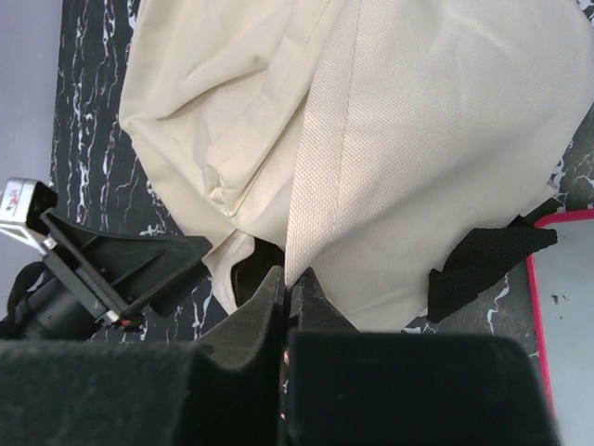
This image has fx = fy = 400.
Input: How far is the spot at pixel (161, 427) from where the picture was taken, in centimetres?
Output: Roughly 3.0cm.
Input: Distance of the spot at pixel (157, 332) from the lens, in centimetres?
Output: It's about 52.8cm away.
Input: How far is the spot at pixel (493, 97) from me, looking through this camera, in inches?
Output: The camera is 6.1in from the spot at pixel (493, 97).
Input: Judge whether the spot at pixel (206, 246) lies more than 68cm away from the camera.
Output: No
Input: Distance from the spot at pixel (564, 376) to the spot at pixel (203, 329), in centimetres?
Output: About 36.4cm, straight-line.
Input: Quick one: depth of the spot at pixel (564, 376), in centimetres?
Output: It's about 24.2cm away.
